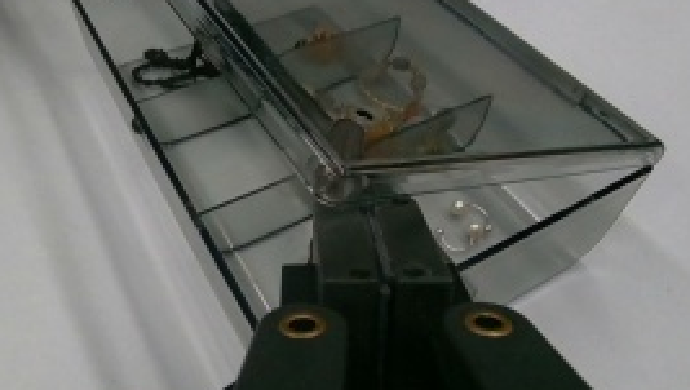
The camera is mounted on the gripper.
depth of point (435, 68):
23.0 cm
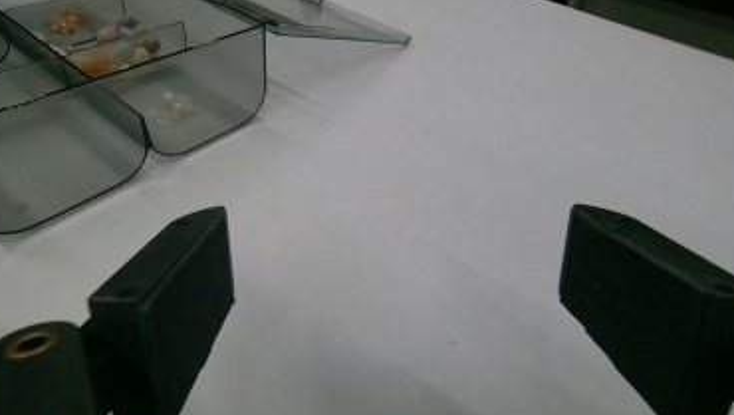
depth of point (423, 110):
22.9 cm
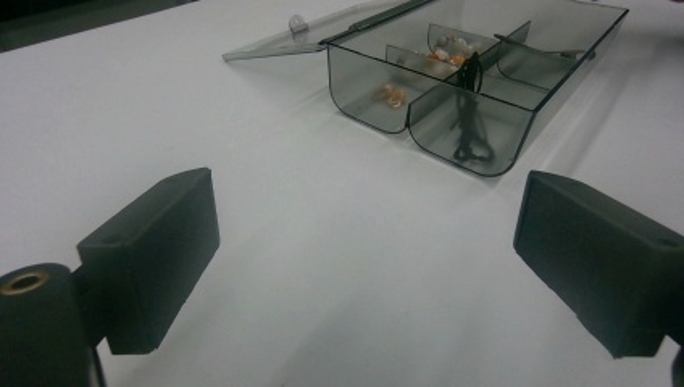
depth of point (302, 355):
11.9 cm
